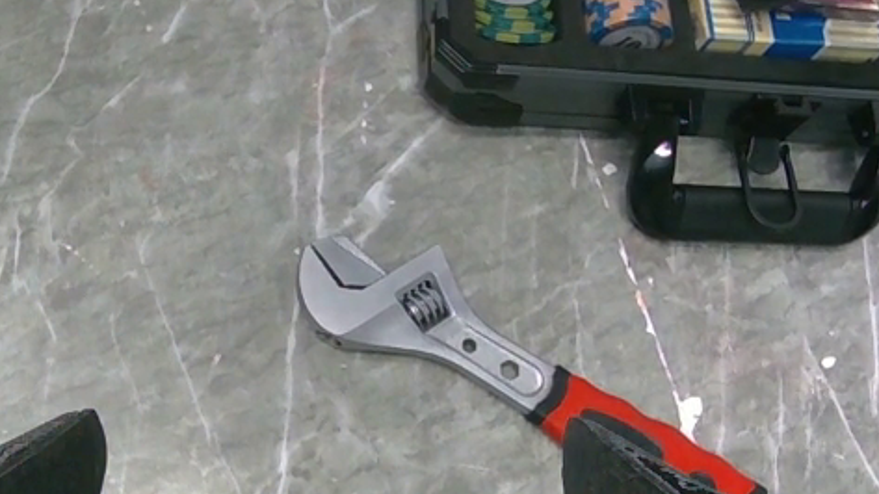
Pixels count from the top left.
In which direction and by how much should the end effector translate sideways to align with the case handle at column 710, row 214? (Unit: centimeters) right: 17.0
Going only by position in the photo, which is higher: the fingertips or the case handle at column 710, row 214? the case handle at column 710, row 214
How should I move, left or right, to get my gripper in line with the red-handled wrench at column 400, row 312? right
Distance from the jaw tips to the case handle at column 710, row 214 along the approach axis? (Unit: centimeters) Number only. 20.7
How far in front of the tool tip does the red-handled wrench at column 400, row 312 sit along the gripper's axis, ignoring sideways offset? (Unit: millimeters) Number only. 153
